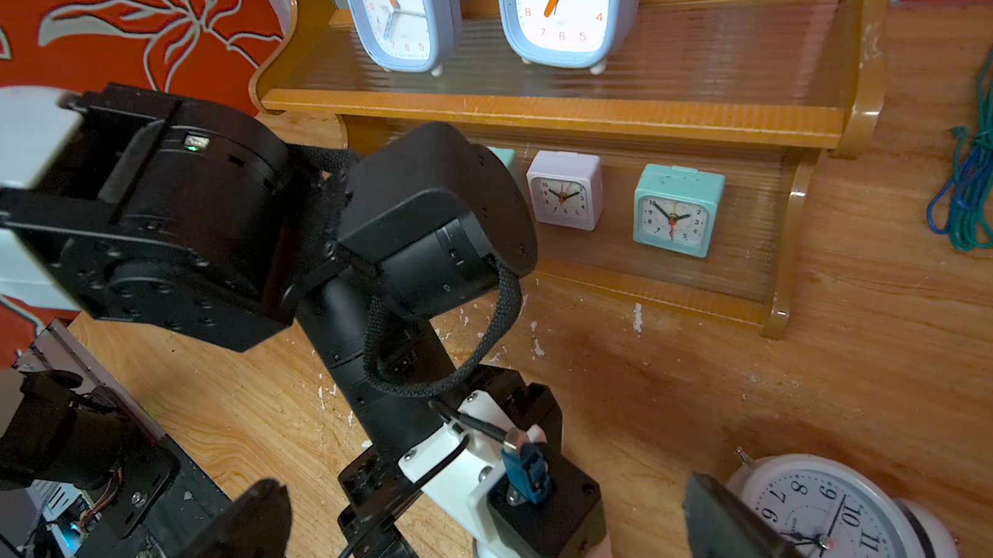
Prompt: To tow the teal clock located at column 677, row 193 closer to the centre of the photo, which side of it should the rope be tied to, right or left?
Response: left

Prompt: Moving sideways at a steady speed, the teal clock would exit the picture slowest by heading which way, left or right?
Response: left

